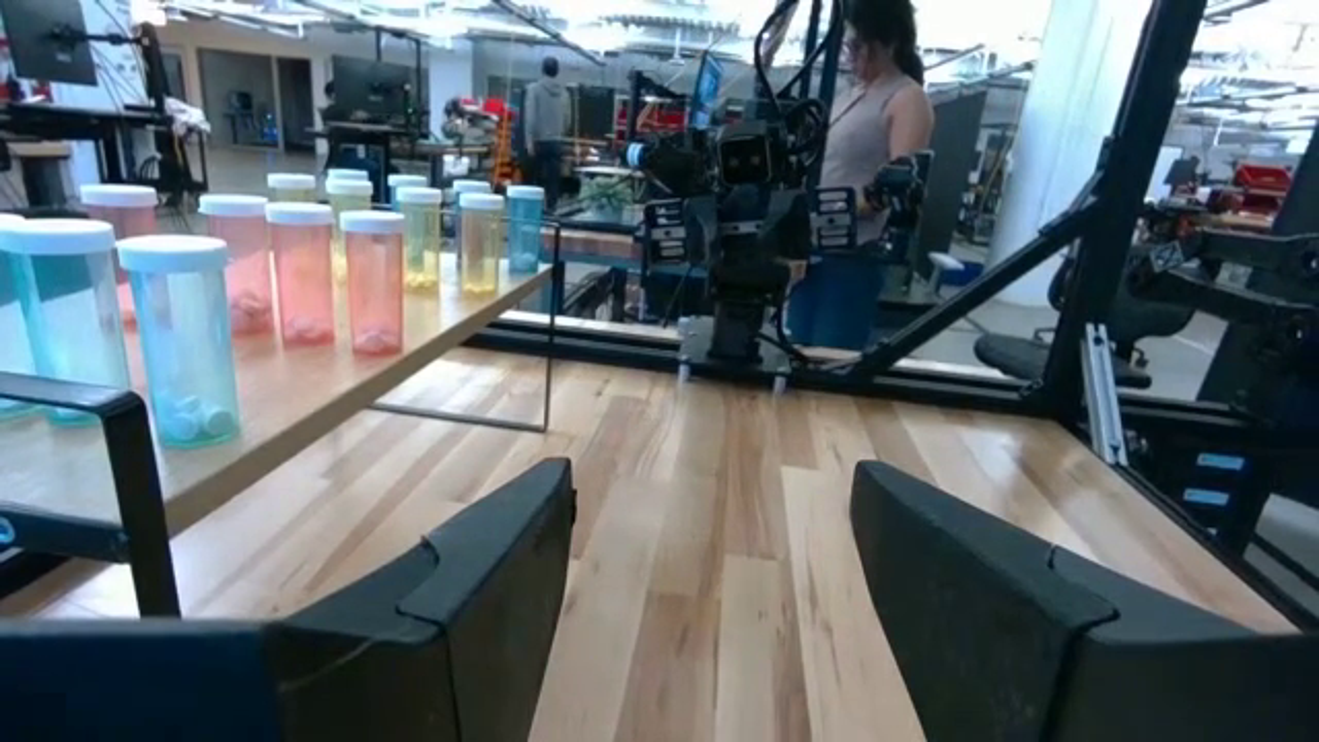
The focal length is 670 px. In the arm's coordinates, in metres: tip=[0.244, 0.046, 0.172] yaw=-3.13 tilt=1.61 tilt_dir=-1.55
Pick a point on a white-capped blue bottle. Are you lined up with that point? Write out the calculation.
White-capped blue bottle: at (172, 264)
Where the gripper would land, going straight down: below the image
Gap right in the image: about -0.150 m
Gap up in the image: about 0.086 m
Image right, in the arm's axes = (cos(yaw), sin(yaw)) = (cos(-3.13), sin(-3.13)) = (-1.000, -0.012)
Image up, in the arm's axes = (-sin(yaw), cos(yaw)) = (0.012, -1.000)
Move = gap right * image right + gap up * image up = -0.150 * (-1.000, -0.012) + 0.086 * (0.012, -1.000) = (0.151, -0.084) m
New position = tip + move = (0.244, 0.046) + (0.151, -0.084) = (0.395, -0.038) m
Distance to move = sqrt(0.151^2 + (-0.084)^2) = 0.173 m
Lined up (within 0.02 m)? 0.173 >= 0.02, so no
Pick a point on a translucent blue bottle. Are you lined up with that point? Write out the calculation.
Translucent blue bottle: at (528, 229)
Where the gripper would land, going straight down: below the image
Gap right in the image: about -0.115 m
Gap up in the image: about 0.412 m
Image right, in the arm's axes = (cos(yaw), sin(yaw)) = (cos(-3.13), sin(-3.13)) = (-1.000, -0.012)
Image up, in the arm's axes = (-sin(yaw), cos(yaw)) = (0.012, -1.000)
Move = gap right * image right + gap up * image up = -0.115 * (-1.000, -0.012) + 0.412 * (0.012, -1.000) = (0.120, -0.411) m
New position = tip + move = (0.244, 0.046) + (0.120, -0.411) = (0.364, -0.365) m
Distance to move = sqrt(0.120^2 + (-0.411)^2) = 0.428 m
Lined up (within 0.02 m)? 0.428 >= 0.02, so no
